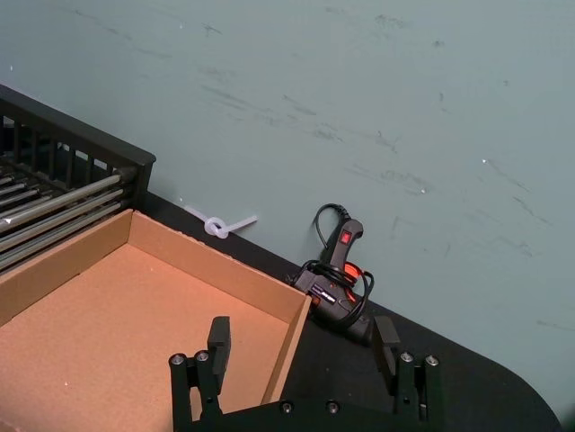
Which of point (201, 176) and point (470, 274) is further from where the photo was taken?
point (201, 176)

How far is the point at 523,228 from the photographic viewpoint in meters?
0.352

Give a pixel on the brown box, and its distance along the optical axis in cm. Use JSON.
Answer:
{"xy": [117, 316], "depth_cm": 28.5}

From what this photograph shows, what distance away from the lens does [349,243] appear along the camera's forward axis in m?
0.375

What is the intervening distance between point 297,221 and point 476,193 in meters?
0.193

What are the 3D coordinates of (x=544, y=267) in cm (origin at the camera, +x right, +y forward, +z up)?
(26.2, 36.0, -4.8)

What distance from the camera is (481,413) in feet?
1.100

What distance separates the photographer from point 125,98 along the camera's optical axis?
437 millimetres

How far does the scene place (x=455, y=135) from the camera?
34.0cm

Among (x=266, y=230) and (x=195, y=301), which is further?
(x=266, y=230)

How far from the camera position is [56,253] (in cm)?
26.8

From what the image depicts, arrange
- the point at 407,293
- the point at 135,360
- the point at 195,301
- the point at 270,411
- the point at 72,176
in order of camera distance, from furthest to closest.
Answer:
the point at 407,293
the point at 72,176
the point at 195,301
the point at 135,360
the point at 270,411

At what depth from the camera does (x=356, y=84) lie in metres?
0.349

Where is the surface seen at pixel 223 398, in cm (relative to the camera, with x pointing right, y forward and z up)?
(-4.9, 25.8, -13.0)

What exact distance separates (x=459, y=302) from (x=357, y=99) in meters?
0.253

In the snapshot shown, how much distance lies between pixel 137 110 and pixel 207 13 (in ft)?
0.480

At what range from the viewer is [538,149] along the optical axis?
0.324 meters

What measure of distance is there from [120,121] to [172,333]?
0.297 metres
